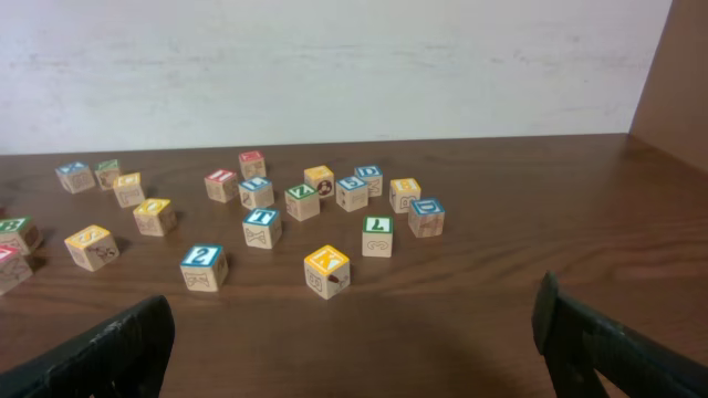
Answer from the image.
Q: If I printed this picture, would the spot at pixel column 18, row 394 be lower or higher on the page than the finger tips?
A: lower
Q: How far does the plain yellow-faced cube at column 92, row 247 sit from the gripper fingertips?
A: 0.350 m
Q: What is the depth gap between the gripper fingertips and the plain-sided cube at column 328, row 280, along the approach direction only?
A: 0.177 m
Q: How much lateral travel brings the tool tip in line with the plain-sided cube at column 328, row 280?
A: left: 0.020 m
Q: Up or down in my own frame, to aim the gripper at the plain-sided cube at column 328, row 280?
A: down
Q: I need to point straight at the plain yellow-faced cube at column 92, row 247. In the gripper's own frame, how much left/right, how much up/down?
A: left: 0.250 m and down: 0.114 m
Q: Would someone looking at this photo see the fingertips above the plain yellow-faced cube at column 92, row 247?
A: no
